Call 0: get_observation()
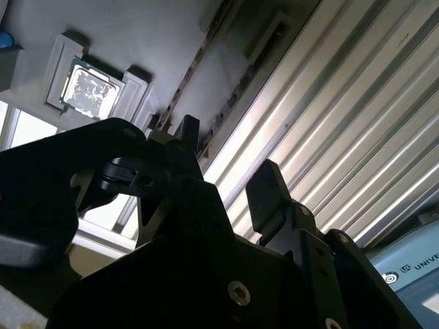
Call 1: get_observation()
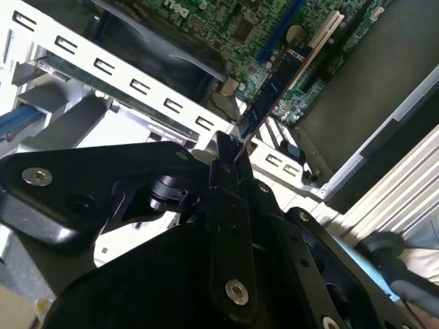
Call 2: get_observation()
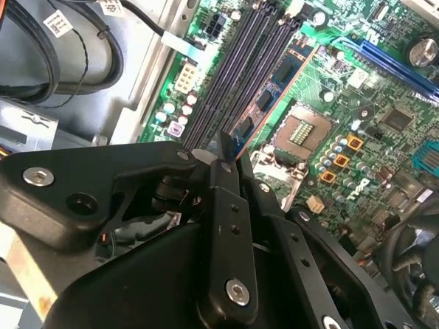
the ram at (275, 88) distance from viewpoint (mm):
138
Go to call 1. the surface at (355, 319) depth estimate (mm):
84
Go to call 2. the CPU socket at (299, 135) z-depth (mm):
244
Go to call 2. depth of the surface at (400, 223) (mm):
235
